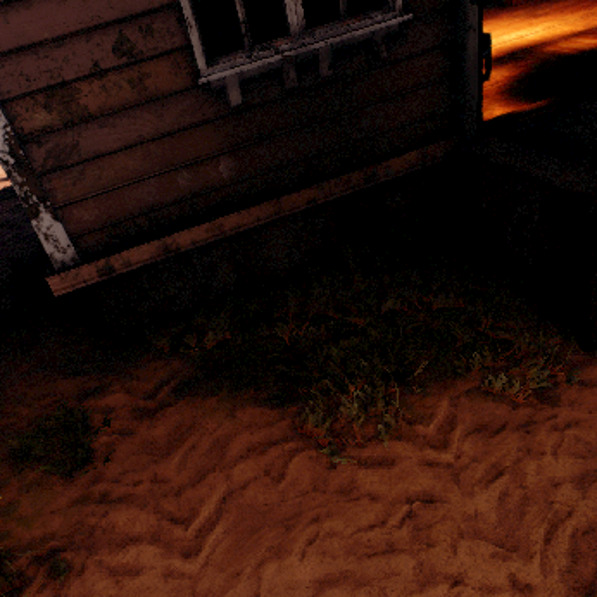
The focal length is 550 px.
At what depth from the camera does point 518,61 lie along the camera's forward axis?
6.20 metres

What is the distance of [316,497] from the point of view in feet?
8.86

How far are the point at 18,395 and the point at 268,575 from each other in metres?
2.68

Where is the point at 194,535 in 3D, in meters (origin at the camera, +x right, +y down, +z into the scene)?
(-0.54, 1.23, 2.65)

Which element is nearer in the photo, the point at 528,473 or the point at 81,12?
the point at 528,473

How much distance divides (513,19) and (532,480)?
7144mm

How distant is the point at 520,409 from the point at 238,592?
183 cm

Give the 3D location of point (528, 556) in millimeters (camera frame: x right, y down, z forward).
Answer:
(1033, 1161, 2306)

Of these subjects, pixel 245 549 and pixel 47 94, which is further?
pixel 47 94

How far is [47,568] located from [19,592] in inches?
6.5

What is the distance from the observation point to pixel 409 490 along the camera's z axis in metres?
2.63

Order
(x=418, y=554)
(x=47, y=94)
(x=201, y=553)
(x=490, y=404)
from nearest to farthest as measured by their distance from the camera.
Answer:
(x=418, y=554)
(x=201, y=553)
(x=490, y=404)
(x=47, y=94)

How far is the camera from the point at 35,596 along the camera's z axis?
8.26ft

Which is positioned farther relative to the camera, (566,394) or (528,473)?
(566,394)

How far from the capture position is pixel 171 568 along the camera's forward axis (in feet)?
8.17

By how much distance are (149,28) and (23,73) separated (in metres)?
0.78

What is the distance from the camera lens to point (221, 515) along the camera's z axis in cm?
275

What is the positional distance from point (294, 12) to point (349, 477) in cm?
294

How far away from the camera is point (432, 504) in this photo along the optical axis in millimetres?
2568

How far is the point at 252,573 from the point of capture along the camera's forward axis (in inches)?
93.6

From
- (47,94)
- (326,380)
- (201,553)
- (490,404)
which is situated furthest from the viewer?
(47,94)

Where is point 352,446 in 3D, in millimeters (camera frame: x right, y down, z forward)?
(302, 839, 2981)

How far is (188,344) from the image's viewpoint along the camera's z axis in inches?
166
